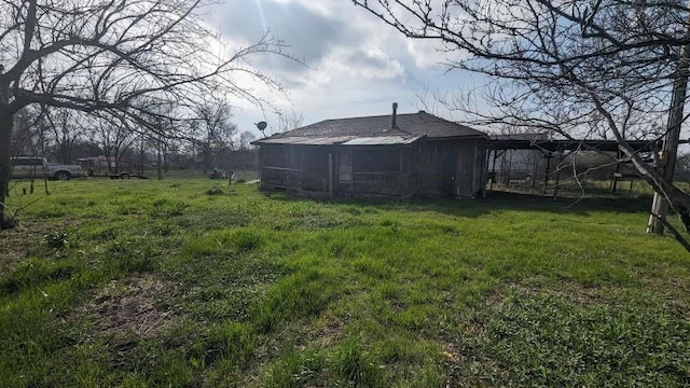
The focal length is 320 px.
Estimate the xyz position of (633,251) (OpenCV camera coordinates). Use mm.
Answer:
(5502, 1100, 6191)

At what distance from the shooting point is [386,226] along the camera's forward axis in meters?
7.66

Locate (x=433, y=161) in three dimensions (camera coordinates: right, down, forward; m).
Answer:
(4.39, -1.62, 16.00)

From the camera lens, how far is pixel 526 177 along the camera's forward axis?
25312 mm

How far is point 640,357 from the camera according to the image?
2.72m

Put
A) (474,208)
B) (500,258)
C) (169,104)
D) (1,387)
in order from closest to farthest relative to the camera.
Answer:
(1,387) → (169,104) → (500,258) → (474,208)

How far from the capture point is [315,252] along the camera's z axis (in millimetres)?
5551

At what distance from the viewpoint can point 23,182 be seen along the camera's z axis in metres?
19.4

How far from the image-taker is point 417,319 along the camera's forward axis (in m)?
3.36

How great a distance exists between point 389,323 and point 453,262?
2.32 m

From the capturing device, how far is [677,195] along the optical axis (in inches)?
56.4

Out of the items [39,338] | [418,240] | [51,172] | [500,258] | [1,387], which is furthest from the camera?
[51,172]

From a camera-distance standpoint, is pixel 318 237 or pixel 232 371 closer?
pixel 232 371

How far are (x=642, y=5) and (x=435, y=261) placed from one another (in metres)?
4.19

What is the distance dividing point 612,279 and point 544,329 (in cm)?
245

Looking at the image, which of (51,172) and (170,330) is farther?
(51,172)

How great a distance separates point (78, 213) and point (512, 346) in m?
10.8

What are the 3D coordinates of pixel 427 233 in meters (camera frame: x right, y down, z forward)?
(1.83, 0.87, 7.20)

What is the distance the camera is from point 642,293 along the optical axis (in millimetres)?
4223

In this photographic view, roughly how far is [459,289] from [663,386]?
201 cm

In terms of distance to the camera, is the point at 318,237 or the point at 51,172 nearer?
the point at 318,237

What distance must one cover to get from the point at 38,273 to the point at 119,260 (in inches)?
35.7

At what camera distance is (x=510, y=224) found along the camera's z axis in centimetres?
850
